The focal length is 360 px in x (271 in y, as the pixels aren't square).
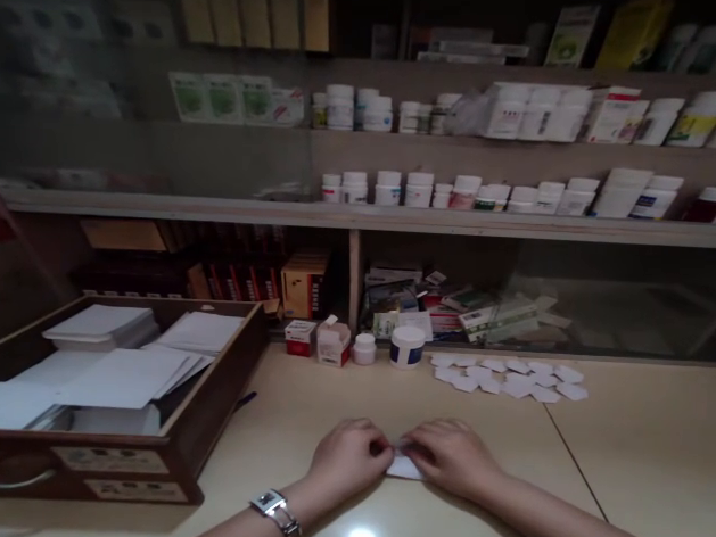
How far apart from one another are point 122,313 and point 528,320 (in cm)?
67.5

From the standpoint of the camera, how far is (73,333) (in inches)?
20.58

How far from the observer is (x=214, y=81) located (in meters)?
0.552

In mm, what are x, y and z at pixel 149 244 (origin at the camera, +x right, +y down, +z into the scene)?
(-367, -51, 675)

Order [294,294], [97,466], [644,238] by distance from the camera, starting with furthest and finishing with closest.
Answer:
[294,294], [644,238], [97,466]

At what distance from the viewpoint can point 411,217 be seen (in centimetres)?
51.2

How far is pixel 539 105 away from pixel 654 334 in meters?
0.604

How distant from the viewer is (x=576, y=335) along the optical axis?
644 mm

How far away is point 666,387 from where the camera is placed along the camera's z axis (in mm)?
530

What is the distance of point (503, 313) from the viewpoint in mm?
605

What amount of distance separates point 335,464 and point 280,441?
11.1 cm

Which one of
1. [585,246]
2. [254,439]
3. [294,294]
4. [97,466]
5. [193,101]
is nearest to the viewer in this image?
[97,466]

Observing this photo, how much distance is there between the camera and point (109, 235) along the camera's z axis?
67.5 centimetres

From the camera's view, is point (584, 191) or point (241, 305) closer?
point (584, 191)

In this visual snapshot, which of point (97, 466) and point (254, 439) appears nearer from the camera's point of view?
point (97, 466)

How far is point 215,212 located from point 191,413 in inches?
13.71

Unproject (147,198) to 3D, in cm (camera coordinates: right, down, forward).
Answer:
(-28.3, -12.0, 53.1)

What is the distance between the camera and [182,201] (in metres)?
0.532

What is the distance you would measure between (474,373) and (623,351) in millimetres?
311

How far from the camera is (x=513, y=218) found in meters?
0.506

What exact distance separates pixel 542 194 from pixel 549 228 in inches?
2.62

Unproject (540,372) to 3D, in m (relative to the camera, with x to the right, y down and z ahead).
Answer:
(0.306, 0.229, 0.559)

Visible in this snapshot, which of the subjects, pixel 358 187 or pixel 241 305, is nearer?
pixel 358 187
